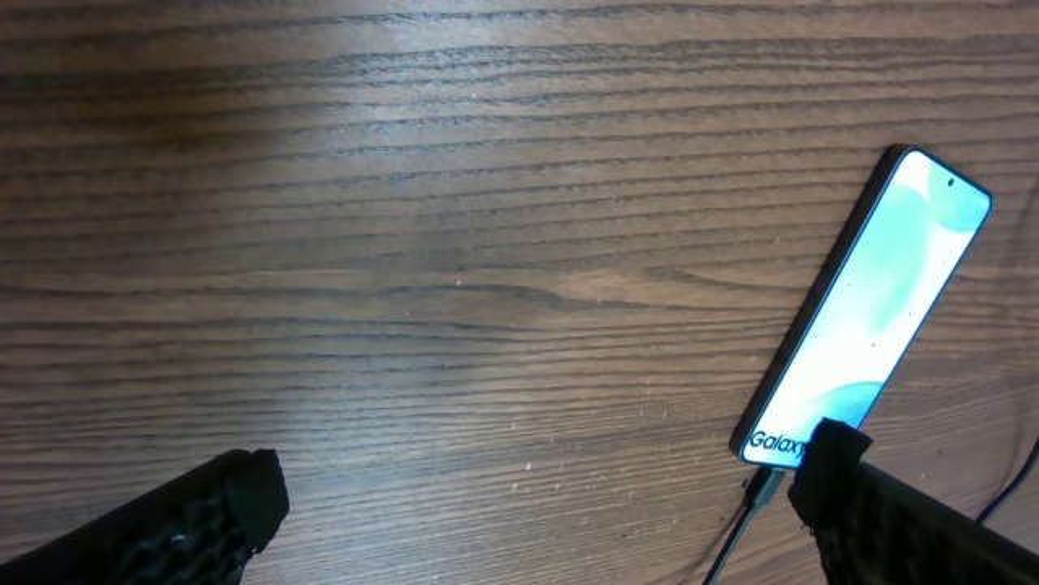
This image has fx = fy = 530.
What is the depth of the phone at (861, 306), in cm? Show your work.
Real span: about 15.7 cm
Endpoints: (766, 464), (947, 165)
Span in the image = sqrt((947 - 766)^2 + (464 - 165)^2) = 350 px
Distance from the camera = focal length * real span / span in the image = 530 * 15.7 / 350 = 23.8 cm
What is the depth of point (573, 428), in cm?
21.6
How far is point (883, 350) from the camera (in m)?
0.26
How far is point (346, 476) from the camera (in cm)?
18.7
